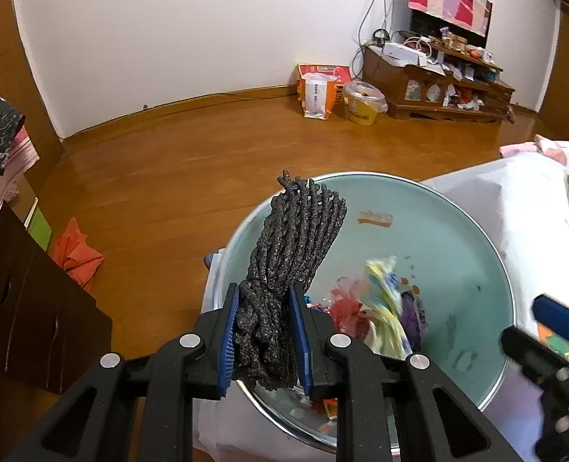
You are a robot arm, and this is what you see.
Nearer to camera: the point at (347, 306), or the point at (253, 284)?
The point at (253, 284).
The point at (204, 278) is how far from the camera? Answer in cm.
85.8 cm.
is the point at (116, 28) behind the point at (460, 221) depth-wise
Yes.
